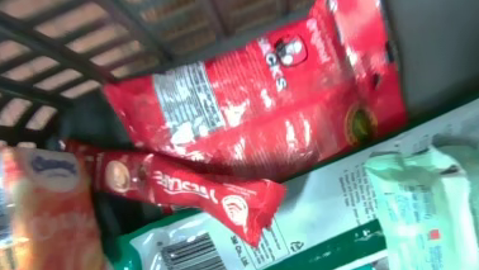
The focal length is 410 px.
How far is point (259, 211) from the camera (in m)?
0.196
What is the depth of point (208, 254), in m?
0.235
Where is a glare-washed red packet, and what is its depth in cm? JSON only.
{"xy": [137, 175], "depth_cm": 23.1}
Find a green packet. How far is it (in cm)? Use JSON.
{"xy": [444, 188], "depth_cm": 21.9}
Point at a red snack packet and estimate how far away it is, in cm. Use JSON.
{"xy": [255, 112], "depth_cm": 22.2}
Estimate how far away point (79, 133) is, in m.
0.253
